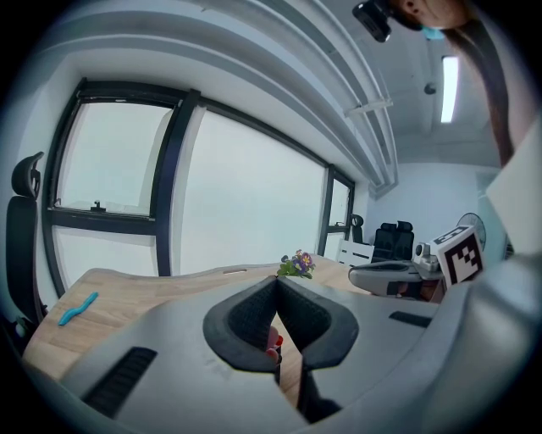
d_depth(pixel (x=386, y=226), pixel (x=323, y=186)): 0.41 m
which nearer pixel (x=379, y=233) or pixel (x=197, y=142): pixel (x=197, y=142)
pixel (x=386, y=191) z distance from camera: 2.34 m
